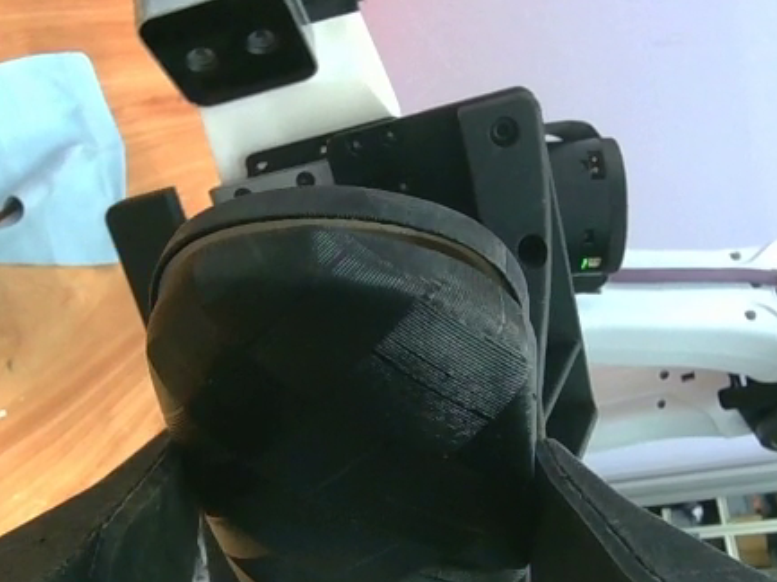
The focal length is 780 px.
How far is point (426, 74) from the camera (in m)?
0.794
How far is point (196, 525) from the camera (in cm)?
12.4
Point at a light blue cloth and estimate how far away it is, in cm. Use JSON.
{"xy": [22, 114], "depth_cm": 42.5}
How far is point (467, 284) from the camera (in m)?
0.107
